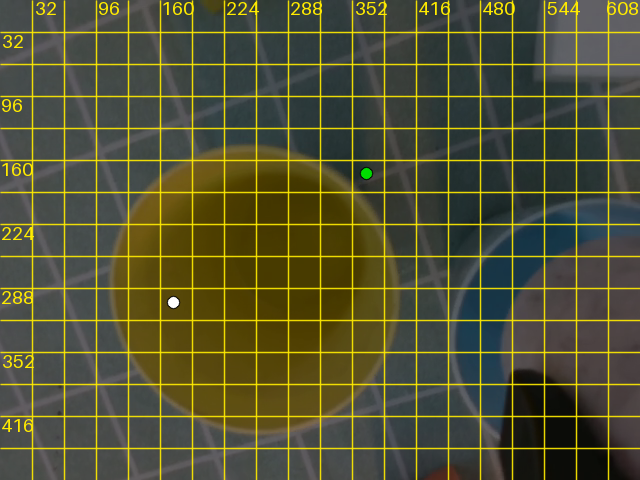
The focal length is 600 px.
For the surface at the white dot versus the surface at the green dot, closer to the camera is the surface at the white dot.
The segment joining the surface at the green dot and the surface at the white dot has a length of 10 cm.
